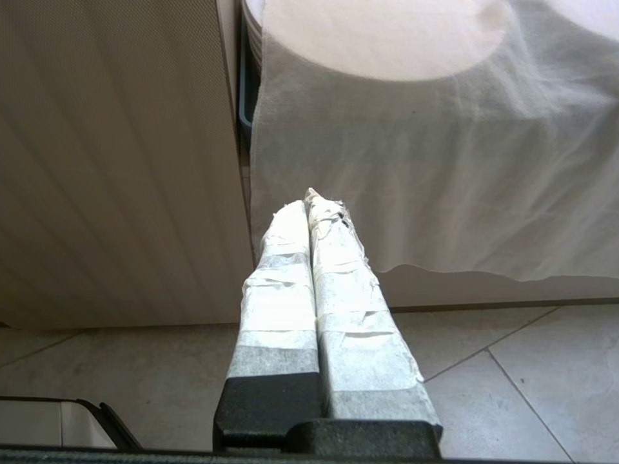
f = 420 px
Prompt: Which of the spot at (347,132) and the spot at (585,343) is the camera farther from?
A) the spot at (585,343) B) the spot at (347,132)
Response: A)

Prompt: Give me the depth of the spot at (414,55).
A) 166 millimetres B) 39 millimetres C) 81 millimetres D) 340 millimetres
Response: D)

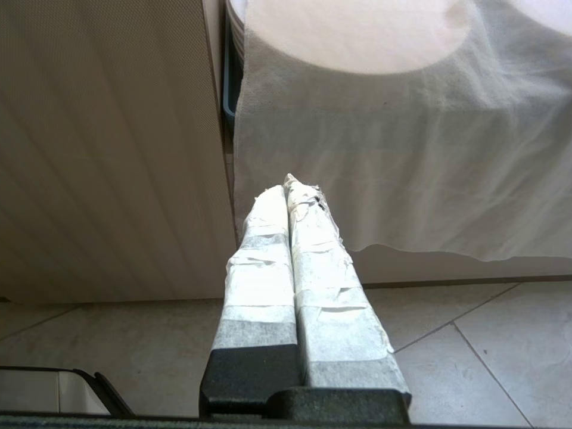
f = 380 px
Prompt: Which of the spot at (359,217) and the white cloth at (439,167) is the camera farther from?
A) the spot at (359,217) B) the white cloth at (439,167)
Response: A)

Prompt: Give me the depth of the spot at (115,270).
A) 555 millimetres B) 194 millimetres C) 939 millimetres D) 329 millimetres
Response: A)

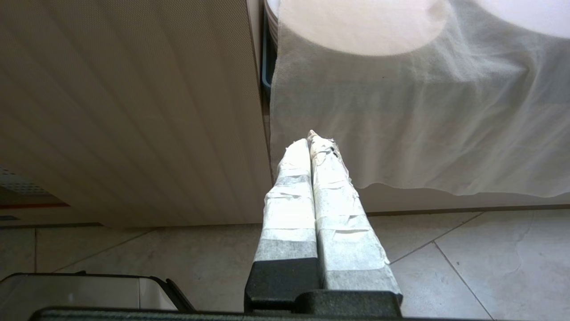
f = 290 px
Prompt: Which of the spot at (258,176) and the white cloth at (423,125) is the camera farther from?
A) the white cloth at (423,125) B) the spot at (258,176)
Response: B)

Prompt: Give me the depth of the spot at (24,253).
A) 181 millimetres B) 360 millimetres C) 714 millimetres
Response: C)

